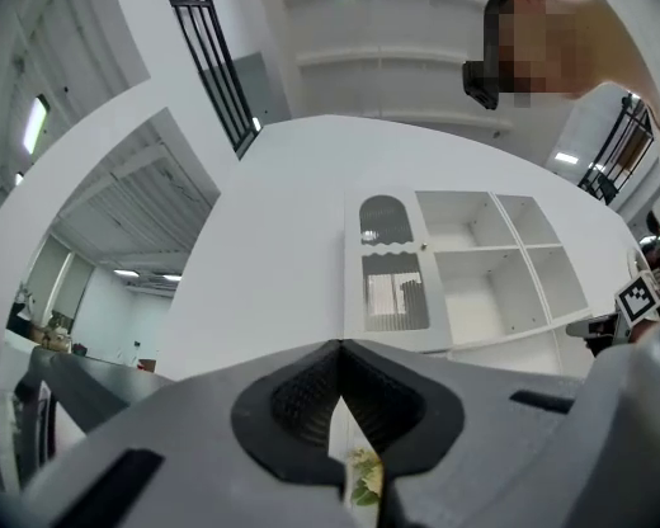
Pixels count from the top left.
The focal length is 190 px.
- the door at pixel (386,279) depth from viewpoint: 57.9 cm.
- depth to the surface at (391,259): 60.8 cm.
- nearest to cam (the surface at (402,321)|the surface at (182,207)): The surface at (402,321).
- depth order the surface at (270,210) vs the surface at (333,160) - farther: The surface at (333,160).
